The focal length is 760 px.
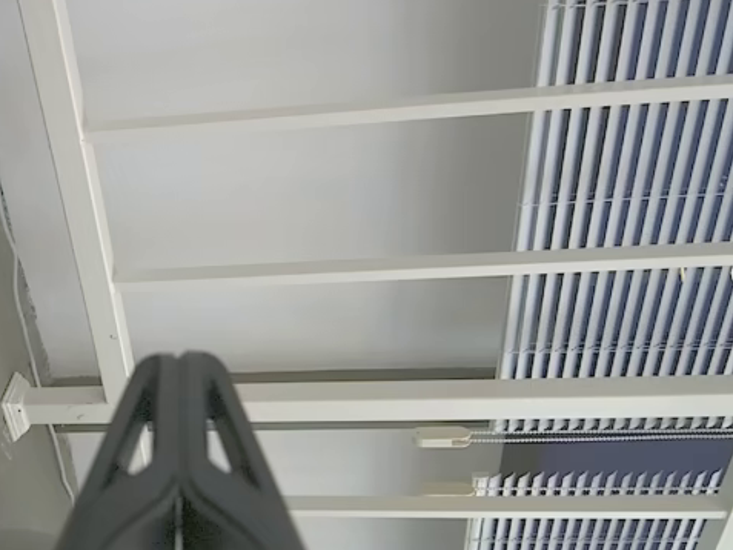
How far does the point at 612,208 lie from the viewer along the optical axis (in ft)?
3.038

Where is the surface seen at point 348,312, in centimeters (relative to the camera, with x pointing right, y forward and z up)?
(-3.0, 114.8, -5.5)

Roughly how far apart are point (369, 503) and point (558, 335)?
1.146 ft

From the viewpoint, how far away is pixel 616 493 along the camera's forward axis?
46.87 inches

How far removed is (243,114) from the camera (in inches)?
31.78

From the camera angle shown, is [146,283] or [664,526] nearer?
[146,283]

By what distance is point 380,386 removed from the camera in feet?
3.331

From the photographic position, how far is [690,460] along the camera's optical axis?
1.167 meters

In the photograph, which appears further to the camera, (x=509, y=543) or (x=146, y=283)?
(x=509, y=543)

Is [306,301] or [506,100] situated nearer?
[506,100]

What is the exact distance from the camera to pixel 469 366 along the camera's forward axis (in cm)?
118.4

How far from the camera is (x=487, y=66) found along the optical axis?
3.434 ft

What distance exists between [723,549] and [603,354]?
1.233 feet

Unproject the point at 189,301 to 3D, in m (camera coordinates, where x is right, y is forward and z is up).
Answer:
(-0.263, 1.115, -0.038)

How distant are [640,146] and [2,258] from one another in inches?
30.73

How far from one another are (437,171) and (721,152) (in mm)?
326

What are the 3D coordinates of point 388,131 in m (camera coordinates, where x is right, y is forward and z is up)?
(0.022, 1.055, 0.190)

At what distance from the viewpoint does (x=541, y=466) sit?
3.769ft

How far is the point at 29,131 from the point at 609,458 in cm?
92.3

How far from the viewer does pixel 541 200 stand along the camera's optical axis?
0.913 metres

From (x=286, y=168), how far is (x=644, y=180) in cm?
42.6
